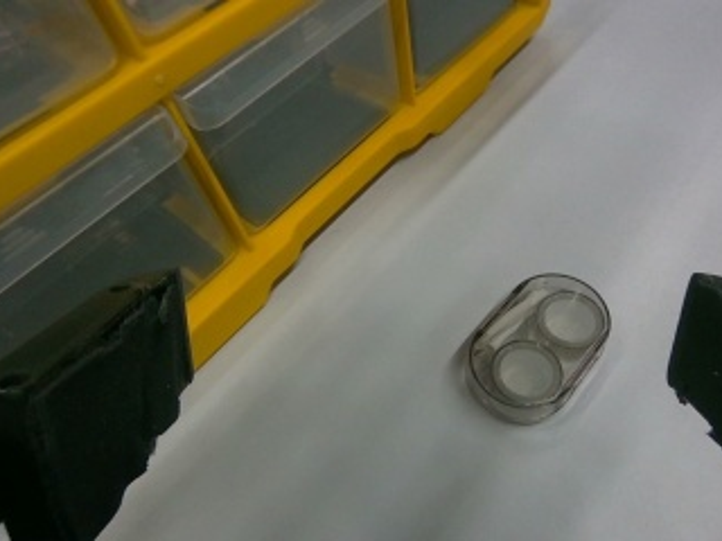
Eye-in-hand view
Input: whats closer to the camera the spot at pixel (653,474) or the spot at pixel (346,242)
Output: the spot at pixel (653,474)
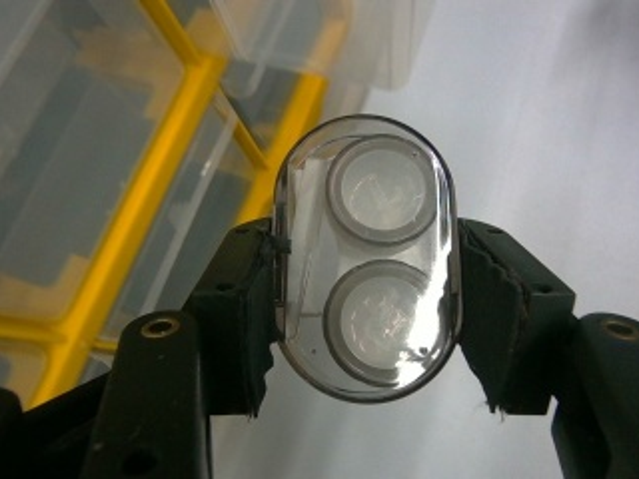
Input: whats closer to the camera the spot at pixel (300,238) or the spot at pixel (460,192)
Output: the spot at pixel (300,238)
